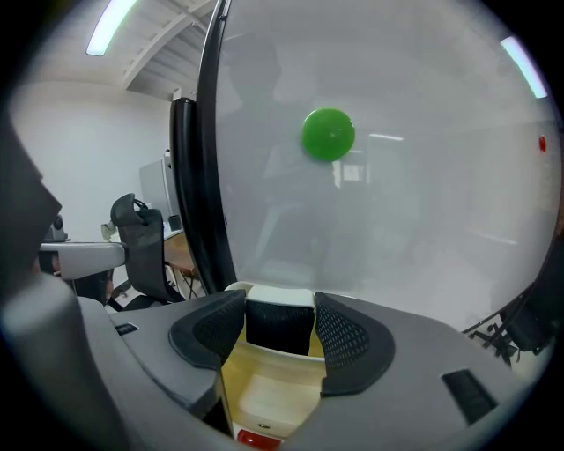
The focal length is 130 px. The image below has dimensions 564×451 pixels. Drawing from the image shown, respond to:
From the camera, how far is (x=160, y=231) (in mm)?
568

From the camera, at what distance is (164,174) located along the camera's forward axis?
1348mm

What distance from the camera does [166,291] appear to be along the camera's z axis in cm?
57.1

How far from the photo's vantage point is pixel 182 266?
58.4cm

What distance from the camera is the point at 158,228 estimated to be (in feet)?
1.849

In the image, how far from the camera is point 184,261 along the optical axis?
620mm

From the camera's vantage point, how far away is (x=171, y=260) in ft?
2.096

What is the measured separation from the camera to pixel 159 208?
1.504 m
